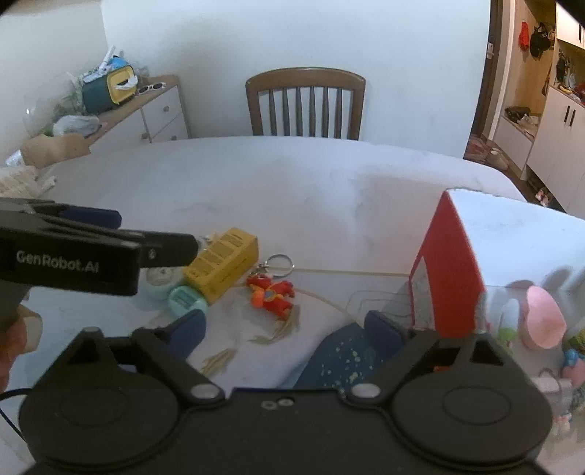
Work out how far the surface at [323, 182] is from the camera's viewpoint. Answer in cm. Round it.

37 cm

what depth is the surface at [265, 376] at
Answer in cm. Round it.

20 cm

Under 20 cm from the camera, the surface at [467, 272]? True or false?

true

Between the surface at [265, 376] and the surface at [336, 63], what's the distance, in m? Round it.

1.07 m

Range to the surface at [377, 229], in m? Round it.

0.30 m

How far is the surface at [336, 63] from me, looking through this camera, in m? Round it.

0.85 m

